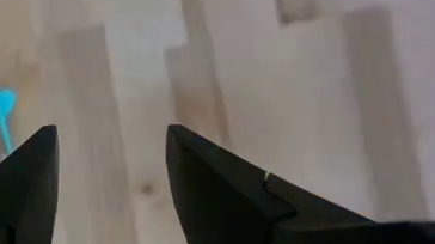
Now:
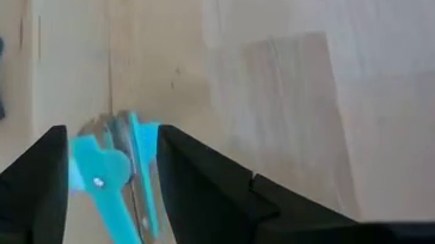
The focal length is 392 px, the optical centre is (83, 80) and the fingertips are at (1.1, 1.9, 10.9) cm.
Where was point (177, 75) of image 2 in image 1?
[18, 56]
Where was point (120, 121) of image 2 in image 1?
out of view
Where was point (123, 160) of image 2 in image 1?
out of view
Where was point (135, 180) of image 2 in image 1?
out of view
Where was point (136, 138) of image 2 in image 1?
out of view
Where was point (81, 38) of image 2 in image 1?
out of view
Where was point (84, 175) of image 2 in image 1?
out of view
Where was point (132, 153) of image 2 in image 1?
out of view
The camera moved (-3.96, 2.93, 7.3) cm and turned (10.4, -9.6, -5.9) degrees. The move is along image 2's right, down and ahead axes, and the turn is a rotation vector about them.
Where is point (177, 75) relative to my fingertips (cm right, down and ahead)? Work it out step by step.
In image 1: (18, 56)
Lens distortion: small
With the camera's turn undone = (18, 56) rotated by (-10.4, 9.6, 5.9) degrees = (83, 124)
Disparity in x = 83 − 177 = -94 px
Pixels from centre = 83 − 83 = 0 px
Depth = (focal length × move right − pixels from centre × move ahead) ÷ disparity = (392 × (-3.96) − 0 × 7.3) ÷ (-94) = (-1552.32 − 0) ÷ (-94) = -1552.32 ÷ (-94) = 16.5 cm
Right of the camera = (x − centre x) × depth ÷ focal length = (177 − 83) × 16.5 ÷ 392 = 4.0 cm
Down from the camera = (y − centre y) × depth ÷ focal length = (75 − 80) × 16.5 ÷ 392 = -0.2 cm
From the fingertips = (right, down, depth) − fingertips = (4.0, -0.2, 16.5) − (1.1, 1.9, 10.9) = (2.9, -2.1, 5.6) cm
Between the fingers? no
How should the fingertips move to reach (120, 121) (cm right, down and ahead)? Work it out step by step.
In image 1: out of view, so can't triangulate
Depth by eye ≈ 15.9 cm
Right of the camera = (x − centre x) × depth ÷ focal length = (120 − 83) × 15.9 ÷ 392 = 1.5 cm
Down from the camera = (y − centre y) × depth ÷ focal length = (121 − 80) × 15.9 ÷ 392 = 1.7 cm
From the fingertips = (right, down, depth) − fingertips = (1.5, 1.7, 15.9) − (1.1, 1.9, 10.9) = (0.4, -0.2, 5.0) cm
Between the fingers? no
